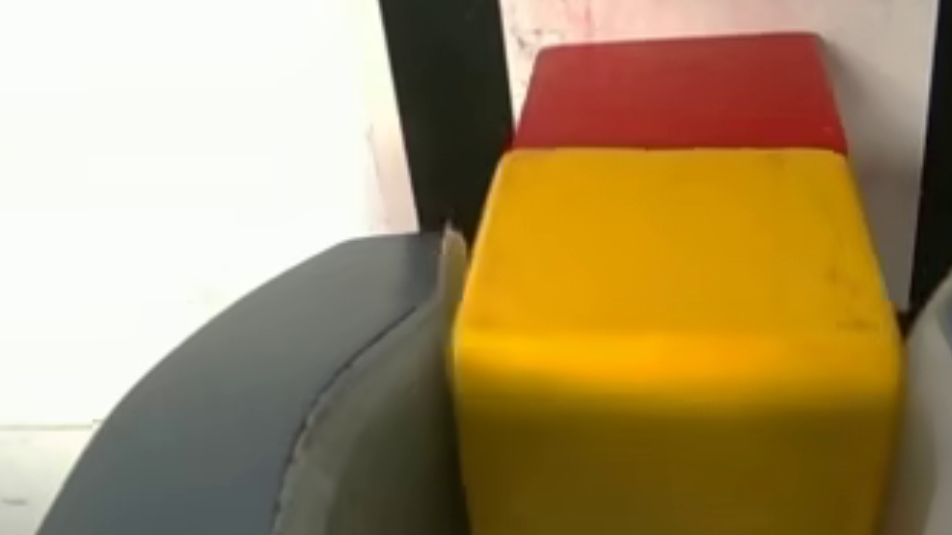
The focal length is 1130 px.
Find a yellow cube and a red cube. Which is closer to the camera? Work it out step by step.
Yellow cube: pixel (678, 380), depth ~ 9.9 cm
Red cube: pixel (672, 91), depth ~ 14.8 cm
Compare the depths: 9.9 < 14.8
Closer to the camera: yellow cube
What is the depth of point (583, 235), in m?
0.114
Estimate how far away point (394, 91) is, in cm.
17.7
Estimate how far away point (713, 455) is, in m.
0.102
